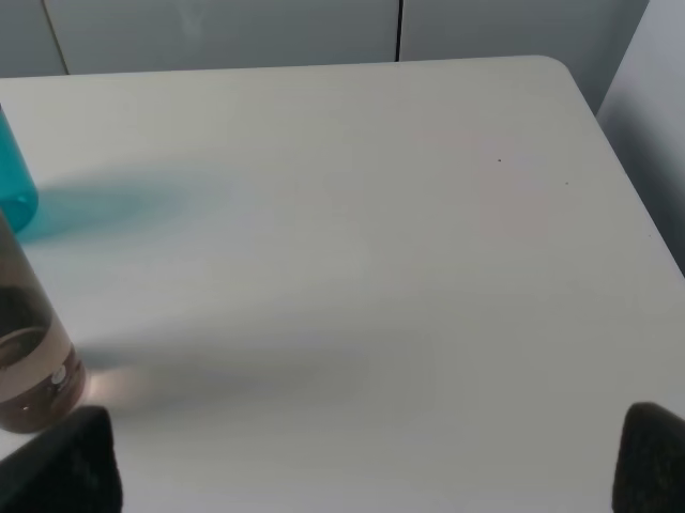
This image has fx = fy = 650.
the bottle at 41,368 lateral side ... left
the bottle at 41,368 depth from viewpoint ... 0.357 m
